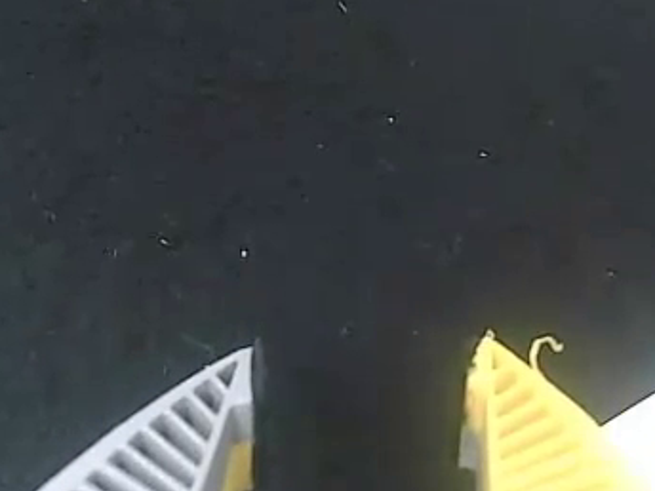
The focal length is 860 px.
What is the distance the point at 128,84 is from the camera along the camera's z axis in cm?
23.1

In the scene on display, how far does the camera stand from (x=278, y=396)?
19.2cm

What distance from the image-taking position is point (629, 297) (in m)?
0.223

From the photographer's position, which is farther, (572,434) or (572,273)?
(572,273)

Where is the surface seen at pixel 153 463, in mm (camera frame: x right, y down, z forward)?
(-21, 27, 108)

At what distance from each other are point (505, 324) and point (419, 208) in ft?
0.124

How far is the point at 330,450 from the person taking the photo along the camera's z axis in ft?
0.615

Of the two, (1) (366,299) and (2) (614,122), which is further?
(2) (614,122)

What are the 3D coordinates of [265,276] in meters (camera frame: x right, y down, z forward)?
(-0.015, 0.008, 0.207)

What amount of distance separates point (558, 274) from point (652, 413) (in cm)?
4.6

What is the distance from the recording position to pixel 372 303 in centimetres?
20.9

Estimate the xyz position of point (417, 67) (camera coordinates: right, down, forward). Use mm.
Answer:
(27, -52, 253)

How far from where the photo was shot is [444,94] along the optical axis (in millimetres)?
250

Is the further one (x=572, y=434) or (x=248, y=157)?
(x=248, y=157)

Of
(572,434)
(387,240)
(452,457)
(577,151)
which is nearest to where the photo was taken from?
(572,434)

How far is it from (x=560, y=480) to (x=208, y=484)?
0.137 feet

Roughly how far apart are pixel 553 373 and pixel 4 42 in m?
0.164

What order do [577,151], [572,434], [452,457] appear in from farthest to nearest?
[577,151], [452,457], [572,434]

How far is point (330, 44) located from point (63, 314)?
0.111m

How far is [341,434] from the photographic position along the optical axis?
190mm

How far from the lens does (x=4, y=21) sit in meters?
0.234

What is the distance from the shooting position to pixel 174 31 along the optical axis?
9.59 inches

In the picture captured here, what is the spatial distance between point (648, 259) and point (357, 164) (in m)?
0.083
